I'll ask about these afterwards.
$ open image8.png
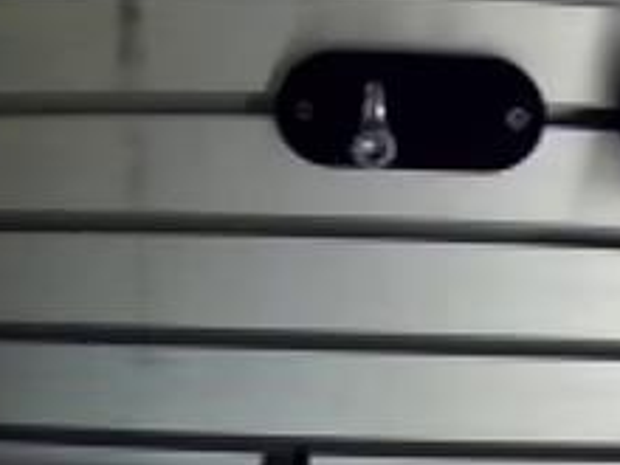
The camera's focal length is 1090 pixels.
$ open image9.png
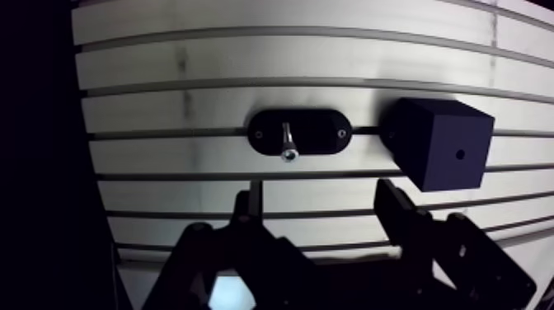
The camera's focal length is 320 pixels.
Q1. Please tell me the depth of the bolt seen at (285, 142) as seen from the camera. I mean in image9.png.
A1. 27.4 centimeters

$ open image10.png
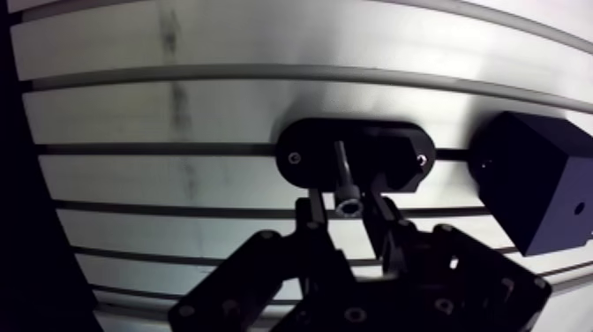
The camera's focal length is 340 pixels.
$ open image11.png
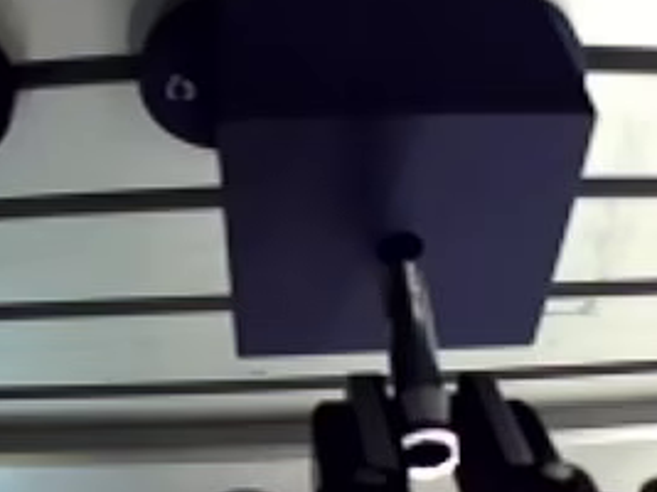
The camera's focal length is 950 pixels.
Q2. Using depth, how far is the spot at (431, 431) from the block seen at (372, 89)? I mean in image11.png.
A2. 6.6 centimeters

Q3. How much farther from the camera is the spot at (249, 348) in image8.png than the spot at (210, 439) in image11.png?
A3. 8.8 centimeters

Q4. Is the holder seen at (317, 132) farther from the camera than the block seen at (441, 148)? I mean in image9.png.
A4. yes

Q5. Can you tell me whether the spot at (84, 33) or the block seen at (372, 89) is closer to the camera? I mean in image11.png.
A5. the block seen at (372, 89)

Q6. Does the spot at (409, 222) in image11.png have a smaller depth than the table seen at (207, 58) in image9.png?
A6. yes

